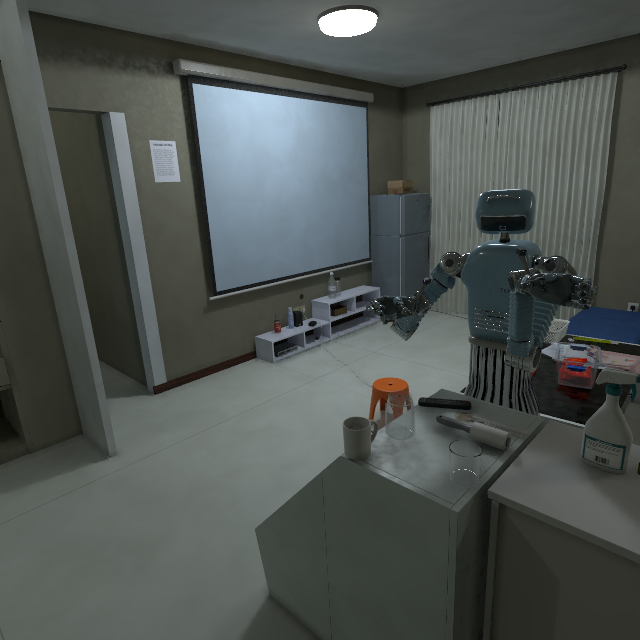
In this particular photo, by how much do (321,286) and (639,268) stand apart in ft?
9.906

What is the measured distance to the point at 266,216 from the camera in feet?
13.515

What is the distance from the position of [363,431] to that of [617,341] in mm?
2681

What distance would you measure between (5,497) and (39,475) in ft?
0.675

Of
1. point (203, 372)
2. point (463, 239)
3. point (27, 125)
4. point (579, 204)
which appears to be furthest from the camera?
point (463, 239)

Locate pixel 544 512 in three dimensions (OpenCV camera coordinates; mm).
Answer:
(510, 438, 1021)

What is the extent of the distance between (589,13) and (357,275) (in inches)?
120.21

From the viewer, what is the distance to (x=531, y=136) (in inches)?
174.51

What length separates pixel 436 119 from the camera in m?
5.079

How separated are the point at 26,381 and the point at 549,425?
290.8 cm

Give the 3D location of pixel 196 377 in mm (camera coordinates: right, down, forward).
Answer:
(-1074, 500, 3903)

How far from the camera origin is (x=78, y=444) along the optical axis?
296.6 cm

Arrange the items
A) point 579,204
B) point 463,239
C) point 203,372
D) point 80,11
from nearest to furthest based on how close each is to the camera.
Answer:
1. point 80,11
2. point 203,372
3. point 579,204
4. point 463,239

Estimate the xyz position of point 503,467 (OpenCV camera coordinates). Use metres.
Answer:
(0.494, 0.397, 1.209)

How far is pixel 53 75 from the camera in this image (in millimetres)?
2822

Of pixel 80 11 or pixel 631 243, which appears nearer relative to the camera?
pixel 80 11

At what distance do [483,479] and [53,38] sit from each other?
11.205 ft

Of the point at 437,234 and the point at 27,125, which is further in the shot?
the point at 437,234

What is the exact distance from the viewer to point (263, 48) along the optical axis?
3.619 meters

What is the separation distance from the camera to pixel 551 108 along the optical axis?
174.32 inches

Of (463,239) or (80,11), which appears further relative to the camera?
(463,239)

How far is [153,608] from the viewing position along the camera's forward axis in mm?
1748

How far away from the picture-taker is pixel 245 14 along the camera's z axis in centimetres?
291.6
